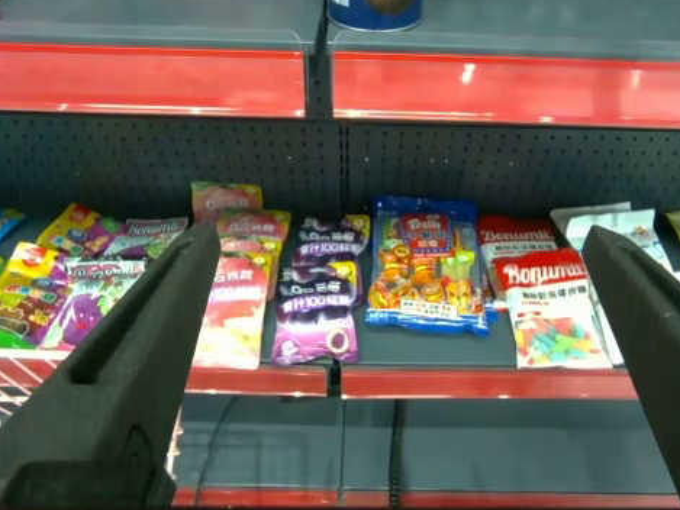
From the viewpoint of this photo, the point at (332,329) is 618 millimeters away.
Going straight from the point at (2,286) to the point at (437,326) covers 611 millimeters.
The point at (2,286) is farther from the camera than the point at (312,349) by 91 millimeters.
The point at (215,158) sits 730 millimeters from the camera.
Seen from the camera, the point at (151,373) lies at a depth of 85 millimeters.
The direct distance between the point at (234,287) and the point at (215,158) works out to 212 millimeters.
